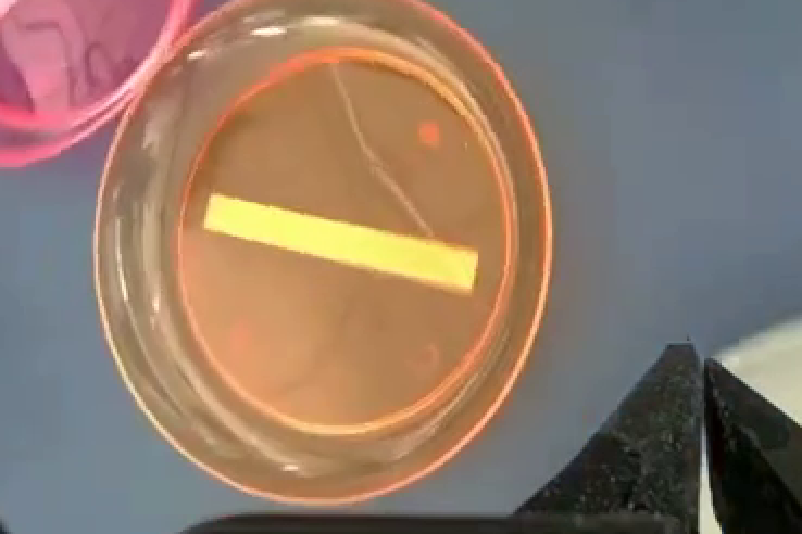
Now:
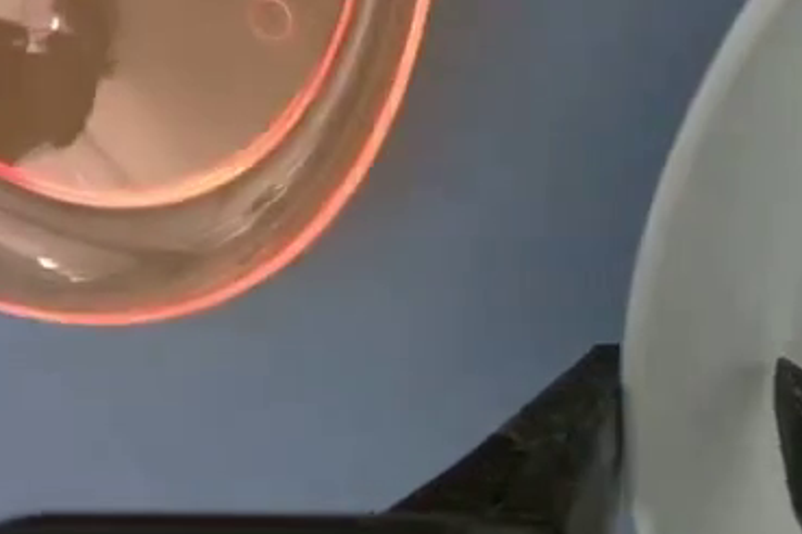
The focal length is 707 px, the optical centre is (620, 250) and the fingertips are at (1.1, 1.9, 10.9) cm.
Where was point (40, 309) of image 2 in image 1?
[280, 494]
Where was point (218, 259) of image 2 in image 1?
[390, 472]
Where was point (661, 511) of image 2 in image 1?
out of view
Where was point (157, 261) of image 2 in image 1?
[356, 467]
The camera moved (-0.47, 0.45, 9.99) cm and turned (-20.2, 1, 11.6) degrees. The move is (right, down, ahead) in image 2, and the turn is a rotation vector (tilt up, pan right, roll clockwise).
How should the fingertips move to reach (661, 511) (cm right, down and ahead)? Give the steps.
Same point in image 1: out of view, so can't triangulate
Depth by eye: about 11.3 cm
Right of the camera = (x - centre x) * depth / focal length = (661 - 620) * 11.3 / 707 = 0.7 cm
Down from the camera = (y - centre y) * depth / focal length = (511 - 250) * 11.3 / 707 = 4.2 cm
Offset = (right, down, depth) - fingertips = (0.7, 4.2, 11.3) - (1.1, 1.9, 10.9) = (-0.4, 2.3, 0.4) cm
Is that point where the fingertips would close? no
